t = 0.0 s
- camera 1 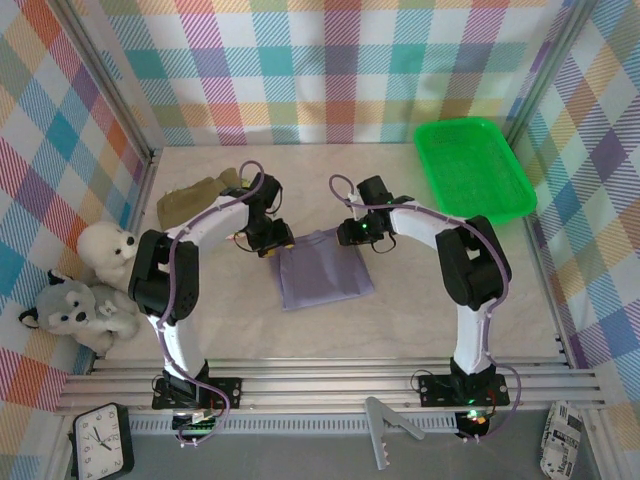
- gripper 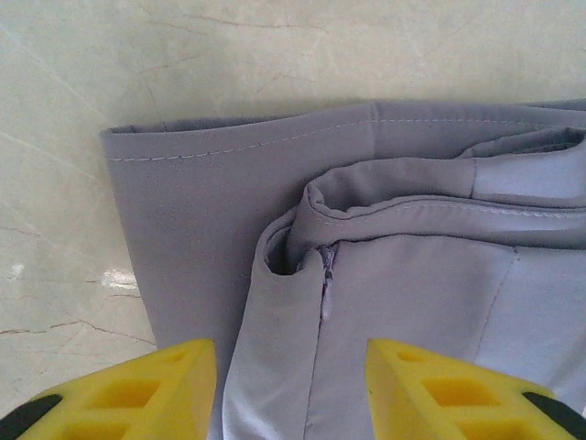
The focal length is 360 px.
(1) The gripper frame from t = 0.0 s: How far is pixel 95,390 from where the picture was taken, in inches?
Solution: 2.5 inches
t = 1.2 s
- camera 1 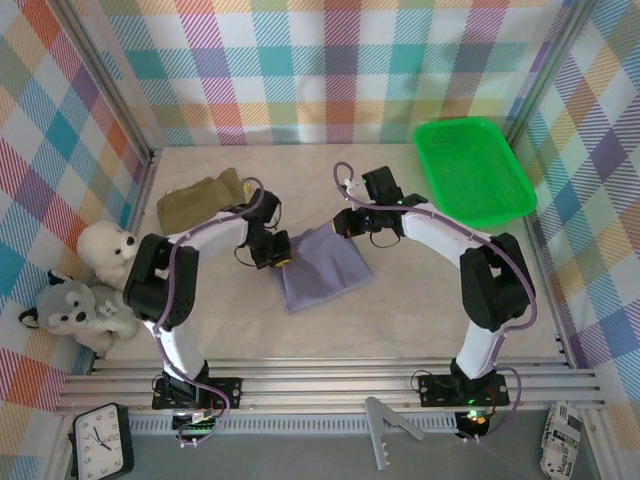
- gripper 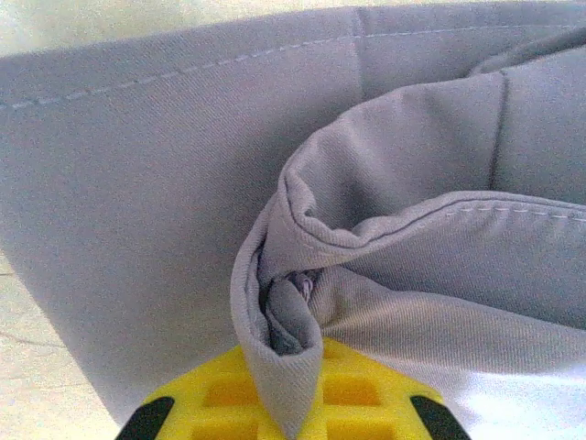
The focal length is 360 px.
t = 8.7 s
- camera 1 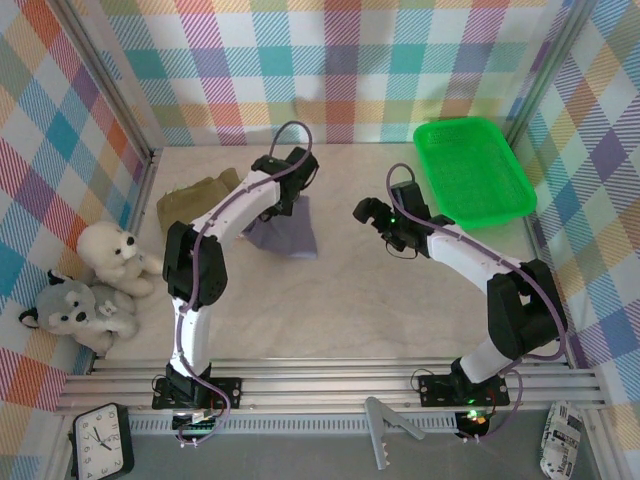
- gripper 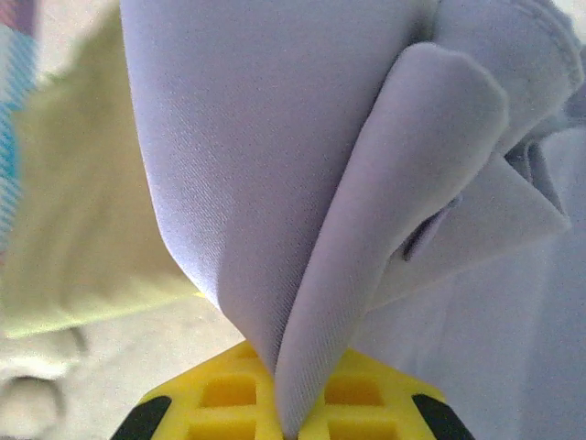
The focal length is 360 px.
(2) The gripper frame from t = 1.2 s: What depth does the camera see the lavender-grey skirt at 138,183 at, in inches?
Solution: 3.4 inches
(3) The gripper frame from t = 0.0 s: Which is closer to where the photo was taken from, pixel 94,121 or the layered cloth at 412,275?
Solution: pixel 94,121
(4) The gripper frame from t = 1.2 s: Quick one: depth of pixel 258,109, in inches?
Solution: 3.5 inches
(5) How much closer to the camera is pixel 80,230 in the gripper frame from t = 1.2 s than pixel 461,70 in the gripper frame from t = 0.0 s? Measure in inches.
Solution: 1.9 inches
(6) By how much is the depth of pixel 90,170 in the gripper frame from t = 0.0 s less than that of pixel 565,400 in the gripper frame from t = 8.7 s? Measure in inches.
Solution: 2.6 inches
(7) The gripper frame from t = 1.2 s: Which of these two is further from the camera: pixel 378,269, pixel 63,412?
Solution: pixel 63,412
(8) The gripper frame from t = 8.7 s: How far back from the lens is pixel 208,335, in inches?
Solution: 10.7 inches
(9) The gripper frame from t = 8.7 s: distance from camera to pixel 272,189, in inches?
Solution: 2.7 inches
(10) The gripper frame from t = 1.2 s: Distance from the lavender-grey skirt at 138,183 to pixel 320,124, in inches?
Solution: 1.9 inches
